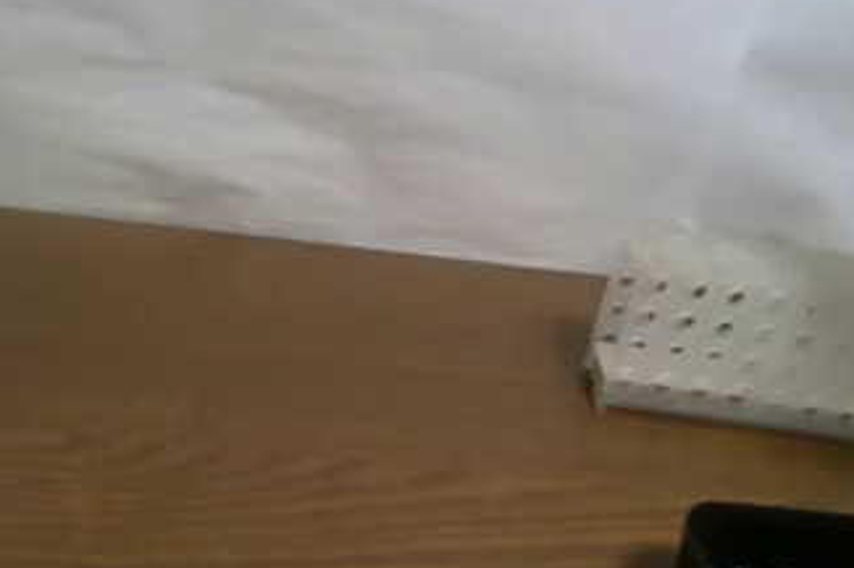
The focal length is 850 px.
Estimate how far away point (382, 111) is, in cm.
58.6
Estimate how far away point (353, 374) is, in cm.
48.0
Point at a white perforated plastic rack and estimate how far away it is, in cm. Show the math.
Pixel: (771, 332)
Edge pixels: (772, 427), (785, 246)
Span in the image = √((785 - 772)² + (427 - 246)²) = 181 px
Actual span ≈ 10.4 cm
Distance from the camera = focal length × actual span / span in the image = 850 × 10.4 / 181 = 48.8 cm
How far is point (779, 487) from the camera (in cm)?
44.2
